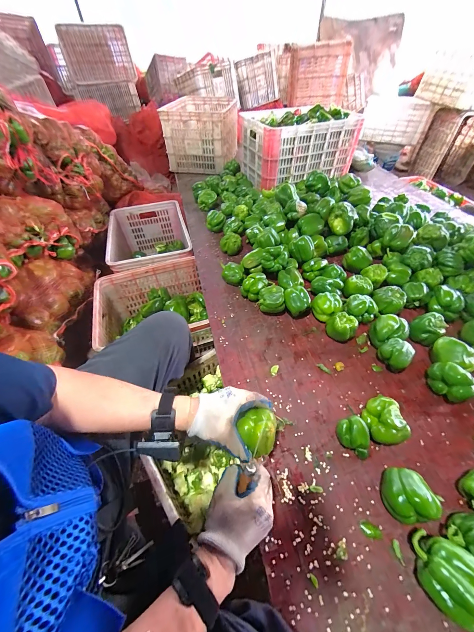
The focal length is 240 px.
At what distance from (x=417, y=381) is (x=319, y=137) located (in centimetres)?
100.8

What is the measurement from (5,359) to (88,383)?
4.11 inches

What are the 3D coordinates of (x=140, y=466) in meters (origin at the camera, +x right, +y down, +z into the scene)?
(-0.290, 0.453, 0.739)

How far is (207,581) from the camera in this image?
0.291 meters

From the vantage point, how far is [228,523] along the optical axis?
32.5cm

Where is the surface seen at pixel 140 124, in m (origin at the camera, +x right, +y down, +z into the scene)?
(-0.762, -1.517, 1.906)

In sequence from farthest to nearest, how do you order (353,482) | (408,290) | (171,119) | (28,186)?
(171,119) > (28,186) > (408,290) > (353,482)

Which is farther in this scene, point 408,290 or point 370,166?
point 370,166

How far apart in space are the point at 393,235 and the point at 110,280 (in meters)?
0.987

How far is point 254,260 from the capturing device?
75.9 centimetres

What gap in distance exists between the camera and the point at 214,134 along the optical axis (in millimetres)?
1172

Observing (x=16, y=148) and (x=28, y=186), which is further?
(x=28, y=186)

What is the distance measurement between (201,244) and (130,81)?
6.340 ft

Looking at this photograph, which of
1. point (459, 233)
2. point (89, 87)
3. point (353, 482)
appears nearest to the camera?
point (353, 482)

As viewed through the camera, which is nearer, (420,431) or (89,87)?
(420,431)

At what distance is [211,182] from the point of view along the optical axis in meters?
1.142

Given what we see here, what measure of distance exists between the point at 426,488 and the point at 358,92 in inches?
109.27

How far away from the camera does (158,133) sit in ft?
5.970

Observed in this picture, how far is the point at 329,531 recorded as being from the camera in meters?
0.410

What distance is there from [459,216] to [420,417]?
3.070 feet

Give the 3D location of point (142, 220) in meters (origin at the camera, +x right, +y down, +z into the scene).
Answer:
(-0.519, -0.526, 1.334)

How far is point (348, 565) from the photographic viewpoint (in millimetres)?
386

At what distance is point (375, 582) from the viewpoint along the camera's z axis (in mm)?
372
